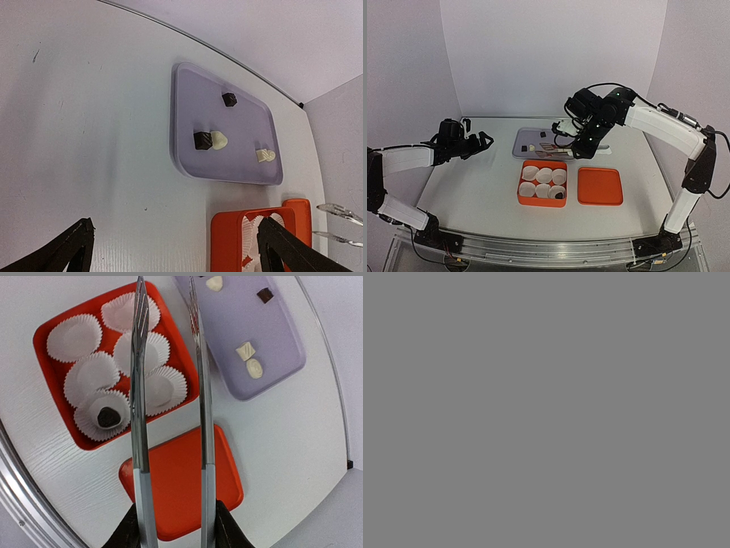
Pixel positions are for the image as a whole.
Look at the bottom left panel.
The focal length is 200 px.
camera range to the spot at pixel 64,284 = 241 millimeters
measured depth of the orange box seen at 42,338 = 212 millimeters
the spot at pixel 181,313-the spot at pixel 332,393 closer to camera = the spot at pixel 181,313
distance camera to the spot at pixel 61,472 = 273 millimeters
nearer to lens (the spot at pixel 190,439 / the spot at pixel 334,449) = the spot at pixel 190,439
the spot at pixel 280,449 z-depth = 367 millimeters
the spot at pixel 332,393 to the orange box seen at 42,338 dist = 622 millimeters
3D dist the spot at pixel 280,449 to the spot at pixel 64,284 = 518 millimeters
